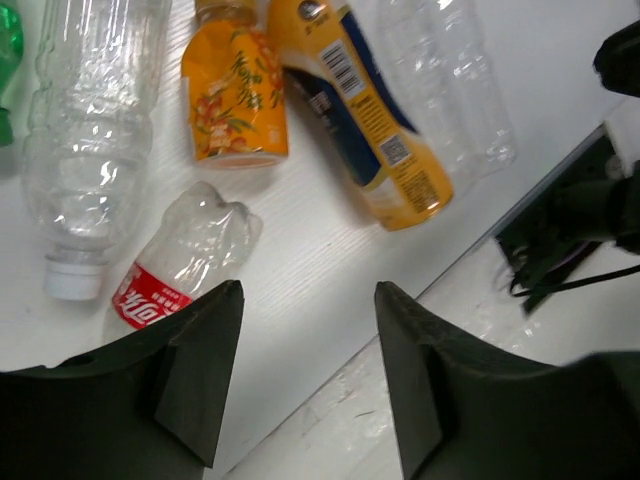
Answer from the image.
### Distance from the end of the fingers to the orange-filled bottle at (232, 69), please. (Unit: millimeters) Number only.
158

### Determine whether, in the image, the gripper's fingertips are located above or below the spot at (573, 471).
above

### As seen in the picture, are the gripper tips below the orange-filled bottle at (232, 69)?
yes

